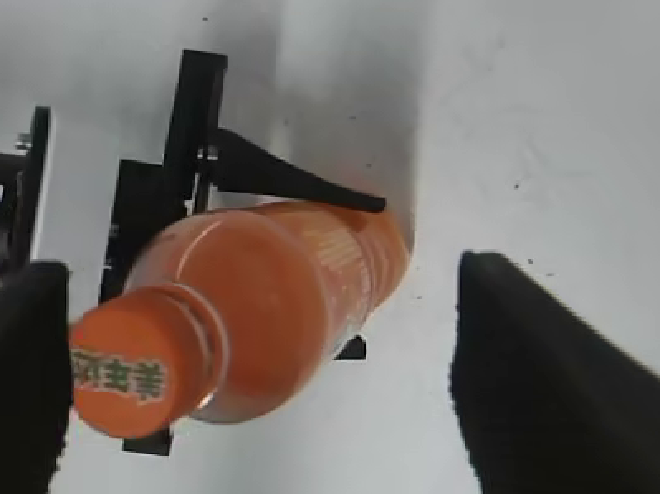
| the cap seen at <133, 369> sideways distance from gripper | Left: 1 inch |
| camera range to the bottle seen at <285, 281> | 8 inches |
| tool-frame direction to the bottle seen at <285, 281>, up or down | Down |
